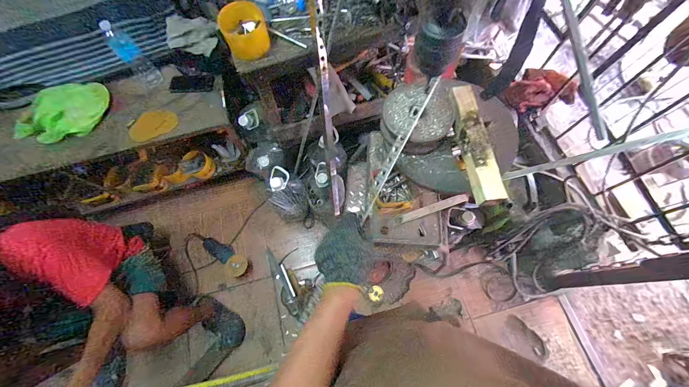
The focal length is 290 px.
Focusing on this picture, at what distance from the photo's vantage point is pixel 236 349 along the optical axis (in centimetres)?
117.9

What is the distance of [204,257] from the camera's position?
1.371 meters

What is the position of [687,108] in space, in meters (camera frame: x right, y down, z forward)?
(0.824, -0.204, 0.697)

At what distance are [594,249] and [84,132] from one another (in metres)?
1.857

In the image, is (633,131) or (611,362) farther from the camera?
(611,362)

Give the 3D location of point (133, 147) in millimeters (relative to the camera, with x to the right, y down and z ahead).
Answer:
(-851, -186, 1172)

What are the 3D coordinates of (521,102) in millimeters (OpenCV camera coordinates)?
(630, -325, 1034)

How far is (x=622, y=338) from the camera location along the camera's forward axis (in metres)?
1.259

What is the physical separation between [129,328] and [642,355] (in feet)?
6.428

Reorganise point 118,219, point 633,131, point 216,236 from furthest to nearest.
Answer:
point 216,236
point 118,219
point 633,131

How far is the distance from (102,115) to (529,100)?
60.07 inches

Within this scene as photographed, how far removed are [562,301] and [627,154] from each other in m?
0.694

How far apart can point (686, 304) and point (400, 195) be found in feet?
4.933

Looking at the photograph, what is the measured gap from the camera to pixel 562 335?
3.937 feet

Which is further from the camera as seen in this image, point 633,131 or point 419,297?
point 419,297

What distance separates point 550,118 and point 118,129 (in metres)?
1.578

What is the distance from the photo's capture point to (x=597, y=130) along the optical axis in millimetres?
916

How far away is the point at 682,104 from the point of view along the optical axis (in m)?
0.722

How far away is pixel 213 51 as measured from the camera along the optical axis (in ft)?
3.662

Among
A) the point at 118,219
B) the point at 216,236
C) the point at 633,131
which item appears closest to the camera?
the point at 633,131

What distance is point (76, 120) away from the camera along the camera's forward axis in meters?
0.986

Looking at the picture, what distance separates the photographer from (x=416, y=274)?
129.5cm

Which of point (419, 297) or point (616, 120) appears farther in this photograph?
point (419, 297)
